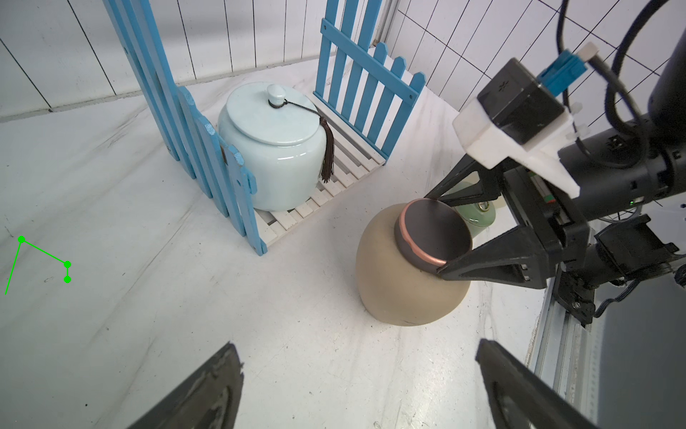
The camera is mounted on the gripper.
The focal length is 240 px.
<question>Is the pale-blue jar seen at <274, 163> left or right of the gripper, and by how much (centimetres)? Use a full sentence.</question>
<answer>Seen from the wrist camera, the pale-blue jar seen at <274, 163> is offset from the fingertips by 8.4 centimeters left.</answer>
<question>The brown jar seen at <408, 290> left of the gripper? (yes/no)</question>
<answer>No</answer>
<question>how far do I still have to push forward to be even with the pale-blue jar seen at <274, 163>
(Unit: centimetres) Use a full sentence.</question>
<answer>Ignoring sideways offset, the pale-blue jar seen at <274, 163> is ahead of the fingertips along the gripper's pointing direction by 18.6 centimeters.</answer>
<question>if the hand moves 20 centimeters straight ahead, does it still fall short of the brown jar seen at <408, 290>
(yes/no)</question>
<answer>No</answer>
